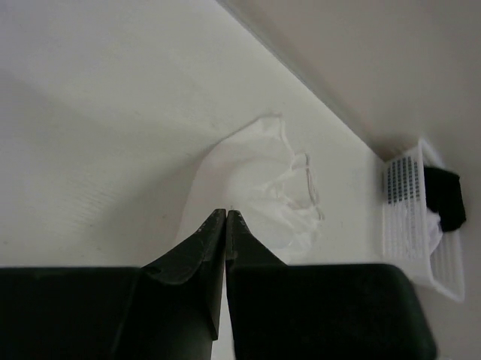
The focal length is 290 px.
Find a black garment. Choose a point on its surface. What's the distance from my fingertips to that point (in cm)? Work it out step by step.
Where the fingertips would meet: pixel (225, 216), depth ≈ 14.9 cm
Black garment: pixel (443, 187), depth ≈ 75.0 cm
Ahead = object depth - fingertip depth = 75.0 - 14.9 = 60.1 cm
Right of the fingertips ≈ 54.5 cm
Down from the fingertips ≈ -0.7 cm
Straight-line distance = √(ahead² + right² + down²) = √(60.1² + 54.5² + (-0.7)²) = 81.1 cm
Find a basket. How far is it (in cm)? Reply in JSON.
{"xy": [404, 204], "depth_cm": 66.8}
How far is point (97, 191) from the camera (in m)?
0.293
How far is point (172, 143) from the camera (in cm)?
36.1
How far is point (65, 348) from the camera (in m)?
0.029
